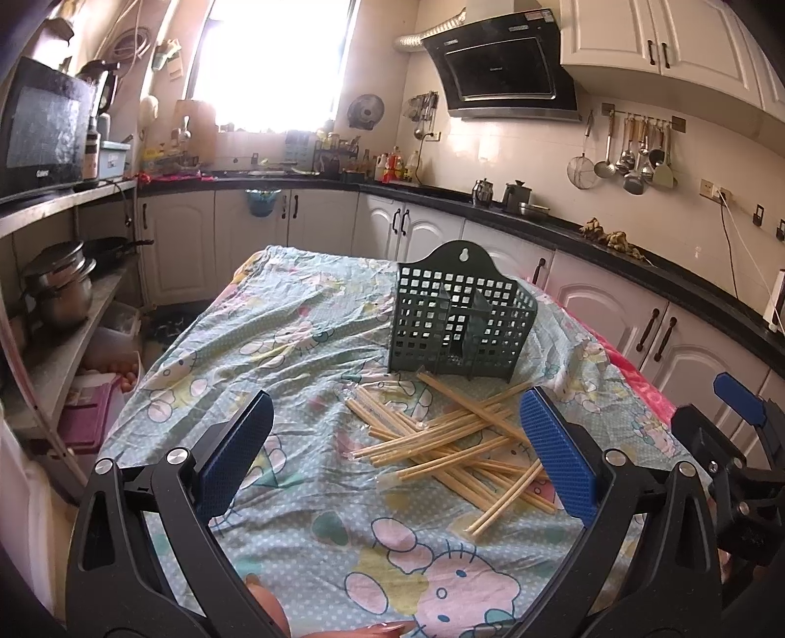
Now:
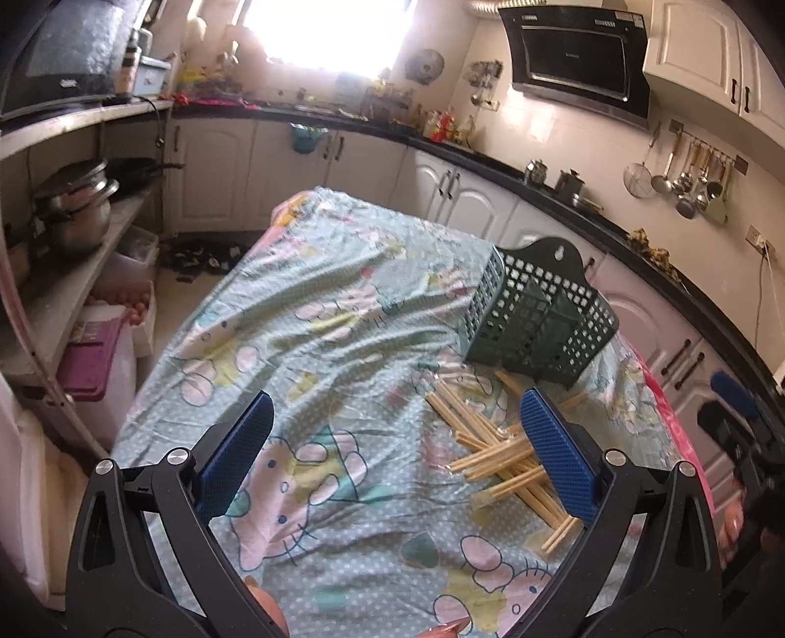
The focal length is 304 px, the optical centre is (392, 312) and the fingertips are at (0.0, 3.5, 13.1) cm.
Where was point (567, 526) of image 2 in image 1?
[499, 508]
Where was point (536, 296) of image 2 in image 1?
[449, 298]
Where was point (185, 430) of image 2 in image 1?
[149, 439]
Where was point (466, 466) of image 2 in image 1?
[371, 451]
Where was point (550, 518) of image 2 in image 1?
[480, 501]
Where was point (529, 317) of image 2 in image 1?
[447, 319]
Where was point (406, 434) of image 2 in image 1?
[322, 432]
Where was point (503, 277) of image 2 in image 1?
[414, 289]
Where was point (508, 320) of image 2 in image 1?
[424, 326]
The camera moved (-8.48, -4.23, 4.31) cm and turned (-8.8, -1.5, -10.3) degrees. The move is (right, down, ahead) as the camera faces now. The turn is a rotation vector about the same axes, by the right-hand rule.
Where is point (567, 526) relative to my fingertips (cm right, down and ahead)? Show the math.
Same point in image 1: (499, 508)
Lens distortion: too large to triangulate
Depth ≈ 18.0 cm
Right of the camera ≈ 15.2 cm
Down from the camera ≈ 18.5 cm
Offset = (right, down, depth) - fingertips = (15.2, 18.5, 18.0) - (0.0, 3.5, 13.1) = (15.2, 15.0, 4.9) cm
Would the fingertips close on that exact spot? no
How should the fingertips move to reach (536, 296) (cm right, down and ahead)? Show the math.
Same point in image 1: (449, 298)
Lens distortion: too large to triangulate
Depth ≈ 28.8 cm
Right of the camera ≈ 15.0 cm
Down from the camera ≈ -1.7 cm
Offset = (right, down, depth) - fingertips = (15.0, -1.7, 28.8) - (0.0, 3.5, 13.1) = (15.0, -5.2, 15.7) cm
Would the fingertips close on that exact spot? no
